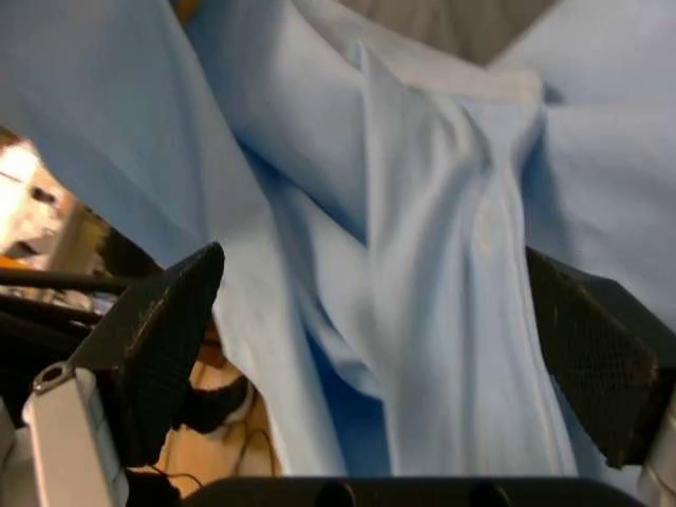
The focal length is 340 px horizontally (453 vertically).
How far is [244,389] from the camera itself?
1289 millimetres

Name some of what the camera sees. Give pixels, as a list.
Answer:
- shirt [444,255]
